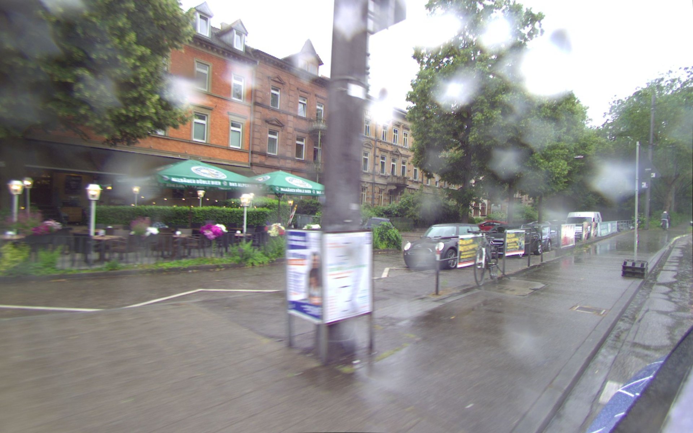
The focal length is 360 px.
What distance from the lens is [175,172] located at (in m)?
11.4

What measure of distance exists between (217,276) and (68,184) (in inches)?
619

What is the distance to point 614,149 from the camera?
3985 centimetres

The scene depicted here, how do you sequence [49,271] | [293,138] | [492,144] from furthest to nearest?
[293,138], [492,144], [49,271]

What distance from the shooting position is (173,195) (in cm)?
2349

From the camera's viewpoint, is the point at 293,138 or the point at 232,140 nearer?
the point at 232,140

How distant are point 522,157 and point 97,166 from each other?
24.4 m

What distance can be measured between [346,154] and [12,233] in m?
29.6

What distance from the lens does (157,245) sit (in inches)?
399

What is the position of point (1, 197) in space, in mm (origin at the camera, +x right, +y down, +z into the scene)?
(-13204, -546, 13922)

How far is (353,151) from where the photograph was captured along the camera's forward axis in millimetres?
36318

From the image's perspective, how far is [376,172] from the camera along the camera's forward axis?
1540 inches

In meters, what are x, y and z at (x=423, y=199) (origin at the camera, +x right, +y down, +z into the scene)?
(7.66, -1.13, 33.61)

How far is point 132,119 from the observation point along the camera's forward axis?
1224 cm

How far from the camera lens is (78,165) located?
1765cm

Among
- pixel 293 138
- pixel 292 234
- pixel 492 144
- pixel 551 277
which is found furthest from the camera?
pixel 293 138

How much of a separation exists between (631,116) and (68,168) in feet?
173

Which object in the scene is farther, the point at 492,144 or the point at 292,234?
the point at 492,144

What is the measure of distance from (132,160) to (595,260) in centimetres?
2248

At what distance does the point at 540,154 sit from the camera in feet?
71.3

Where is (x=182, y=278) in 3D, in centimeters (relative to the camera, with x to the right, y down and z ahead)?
(-400, 160, 898)

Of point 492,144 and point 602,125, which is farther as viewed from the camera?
point 602,125

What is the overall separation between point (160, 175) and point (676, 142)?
4760 cm
